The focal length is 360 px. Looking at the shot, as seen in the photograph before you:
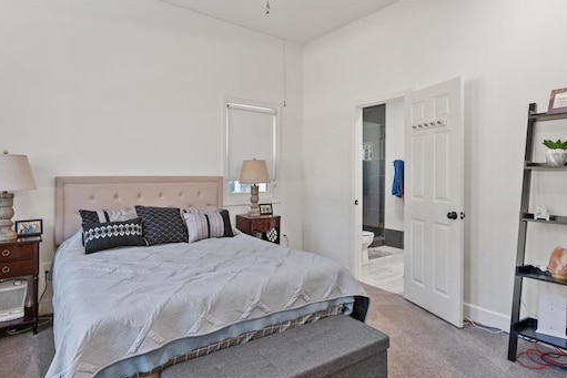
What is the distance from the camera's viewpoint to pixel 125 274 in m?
2.27

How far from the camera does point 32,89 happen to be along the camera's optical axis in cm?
320

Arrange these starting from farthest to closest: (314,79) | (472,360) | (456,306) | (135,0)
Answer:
(314,79), (135,0), (456,306), (472,360)

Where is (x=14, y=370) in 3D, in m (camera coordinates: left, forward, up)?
(1.73, 2.42, -1.17)

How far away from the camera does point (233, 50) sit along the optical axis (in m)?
4.38

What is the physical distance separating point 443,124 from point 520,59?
754 millimetres

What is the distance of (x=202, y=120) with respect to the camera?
417 cm

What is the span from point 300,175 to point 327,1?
7.41 feet

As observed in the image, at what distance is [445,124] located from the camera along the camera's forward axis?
3.08m

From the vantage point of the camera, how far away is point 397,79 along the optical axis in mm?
3776

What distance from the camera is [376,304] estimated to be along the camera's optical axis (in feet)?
11.7

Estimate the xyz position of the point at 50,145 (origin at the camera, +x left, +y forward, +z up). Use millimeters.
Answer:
(2092, 3291, 394)

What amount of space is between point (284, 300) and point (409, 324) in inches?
59.5

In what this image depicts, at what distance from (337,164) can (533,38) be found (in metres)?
2.40

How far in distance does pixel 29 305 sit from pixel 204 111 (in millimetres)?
2487

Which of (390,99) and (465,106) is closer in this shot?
(465,106)

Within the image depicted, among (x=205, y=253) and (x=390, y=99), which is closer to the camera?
(x=205, y=253)

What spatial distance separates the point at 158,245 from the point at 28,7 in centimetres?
238

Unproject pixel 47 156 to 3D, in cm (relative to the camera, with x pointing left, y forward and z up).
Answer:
(211, 328, 29)

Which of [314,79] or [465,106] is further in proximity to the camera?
[314,79]

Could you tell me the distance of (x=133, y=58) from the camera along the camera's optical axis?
3678 mm

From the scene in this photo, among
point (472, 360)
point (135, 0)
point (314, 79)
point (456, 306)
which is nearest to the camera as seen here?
point (472, 360)

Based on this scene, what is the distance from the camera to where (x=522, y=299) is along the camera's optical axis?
2.81m
